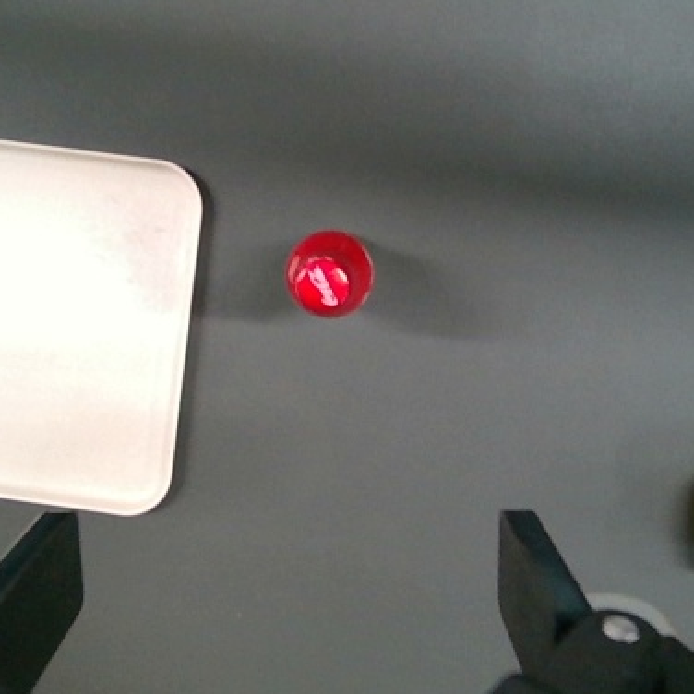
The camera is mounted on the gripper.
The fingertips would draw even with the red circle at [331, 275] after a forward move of 19.7 centimeters.
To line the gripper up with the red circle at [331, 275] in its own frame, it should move 1.1 centimeters right and 3.1 centimeters up.
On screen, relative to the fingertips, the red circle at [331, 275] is higher.
